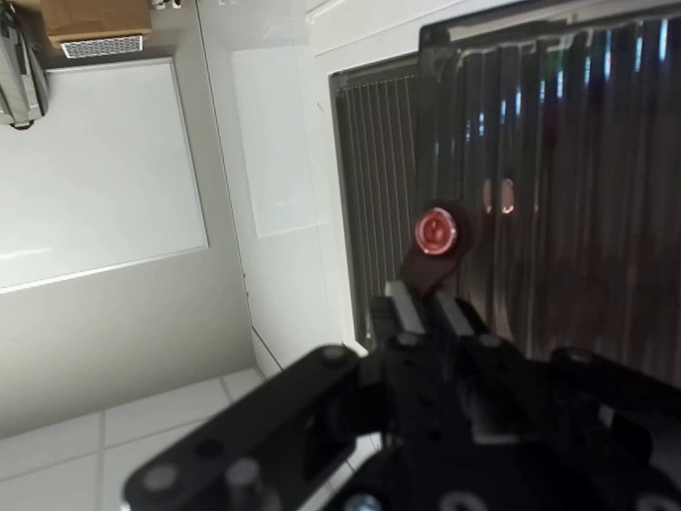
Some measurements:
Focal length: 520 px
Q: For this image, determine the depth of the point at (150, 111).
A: 199.0 cm or so.
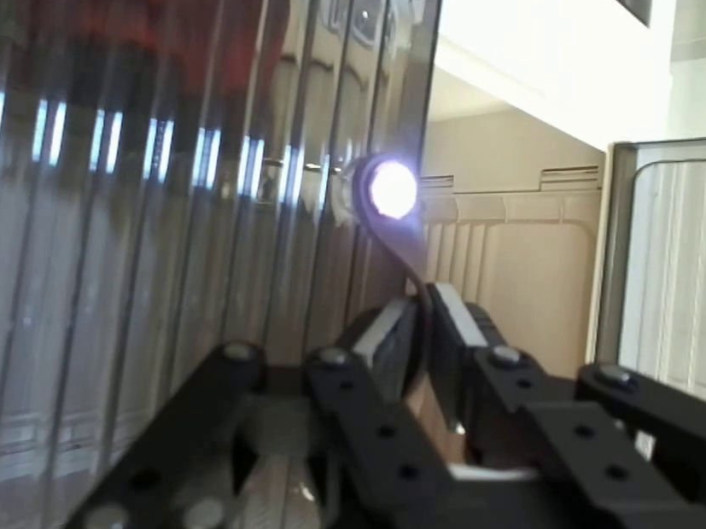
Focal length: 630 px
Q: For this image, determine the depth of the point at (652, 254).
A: 32.0 cm or so.
